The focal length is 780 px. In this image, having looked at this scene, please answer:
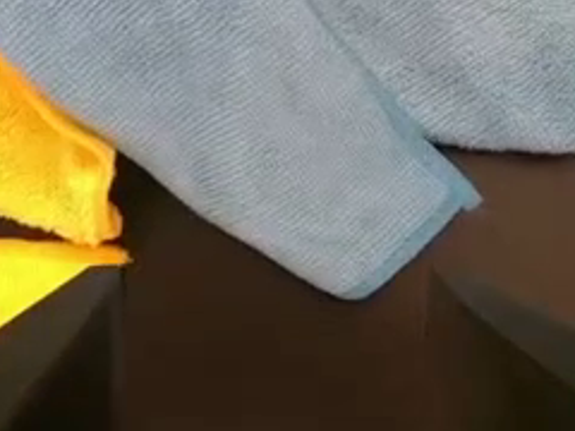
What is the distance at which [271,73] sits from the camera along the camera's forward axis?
0.22 metres

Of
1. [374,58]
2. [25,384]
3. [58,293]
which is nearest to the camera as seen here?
[25,384]

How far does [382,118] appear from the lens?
9.28 inches

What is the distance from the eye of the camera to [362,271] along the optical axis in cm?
24.3

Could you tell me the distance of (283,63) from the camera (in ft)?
0.73

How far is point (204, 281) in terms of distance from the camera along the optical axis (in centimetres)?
25.9

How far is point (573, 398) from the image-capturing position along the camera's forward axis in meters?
0.07

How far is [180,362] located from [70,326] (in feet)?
0.59

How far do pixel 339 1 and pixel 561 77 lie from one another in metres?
0.07

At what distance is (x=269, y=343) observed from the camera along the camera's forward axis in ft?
0.84

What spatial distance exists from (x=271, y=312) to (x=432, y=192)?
6.4cm

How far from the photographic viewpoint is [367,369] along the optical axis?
0.25 metres

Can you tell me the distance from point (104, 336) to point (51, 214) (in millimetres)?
169

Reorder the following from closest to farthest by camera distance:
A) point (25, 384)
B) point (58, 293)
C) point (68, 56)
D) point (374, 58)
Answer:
1. point (25, 384)
2. point (58, 293)
3. point (68, 56)
4. point (374, 58)

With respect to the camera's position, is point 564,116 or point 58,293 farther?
point 564,116

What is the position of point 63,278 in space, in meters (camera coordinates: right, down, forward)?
(-0.075, 0.021, 0.254)

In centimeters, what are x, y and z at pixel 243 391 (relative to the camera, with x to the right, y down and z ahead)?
(-1.5, 5.6, 25.4)

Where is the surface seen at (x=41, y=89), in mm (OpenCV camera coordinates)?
(-70, -36, 214)

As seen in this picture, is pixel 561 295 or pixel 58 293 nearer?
pixel 58 293

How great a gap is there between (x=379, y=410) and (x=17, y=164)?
0.14m

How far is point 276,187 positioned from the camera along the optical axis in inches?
9.19

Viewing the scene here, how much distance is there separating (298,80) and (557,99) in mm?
81

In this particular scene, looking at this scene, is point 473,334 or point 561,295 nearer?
point 473,334
